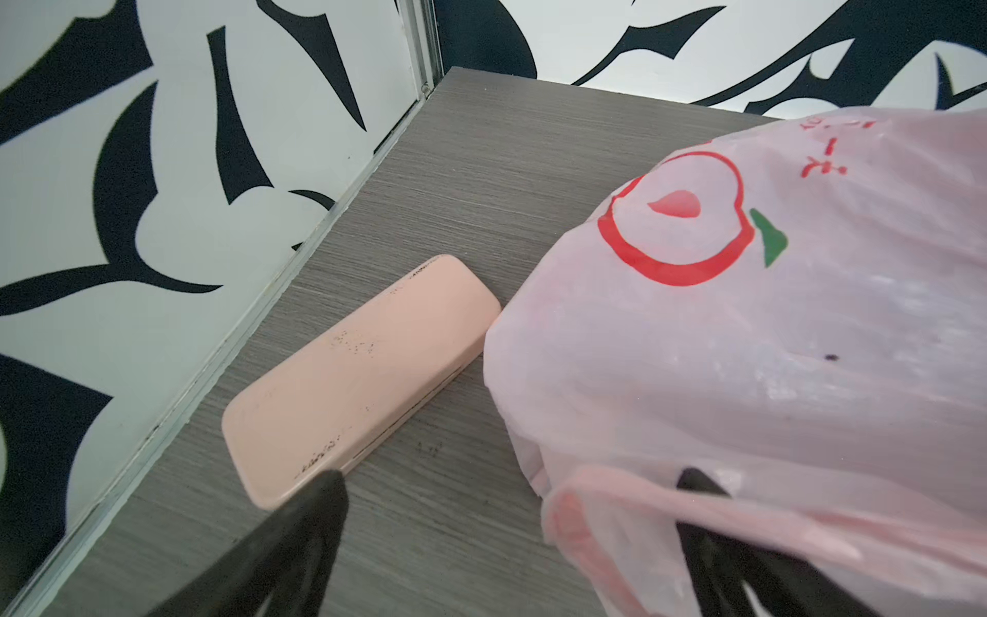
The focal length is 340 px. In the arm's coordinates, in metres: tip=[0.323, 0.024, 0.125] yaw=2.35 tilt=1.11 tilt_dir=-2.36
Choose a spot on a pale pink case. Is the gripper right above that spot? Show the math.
Pale pink case: at (358, 374)
Spot straight below the gripper: (505, 531)
Error right in the image ≈ -0.086 m
Error up in the image ≈ 0.071 m
Image right, in the arm's axes = (cos(yaw), sin(yaw)) = (cos(2.35), sin(2.35)) = (-0.703, 0.711)
Image up, in the arm's axes = (-sin(yaw), cos(yaw)) = (-0.711, -0.703)
Move = error right × image right + error up × image up = -0.086 × (-0.703, 0.711) + 0.071 × (-0.711, -0.703) = (0.010, -0.111) m
New position = tip + move = (0.323, 0.024) + (0.010, -0.111) = (0.333, -0.087) m
Length of the move = √(0.010² + (-0.111)²) = 0.111 m
Lined up (within 0.02 m)? 0.111 ≥ 0.02, so no
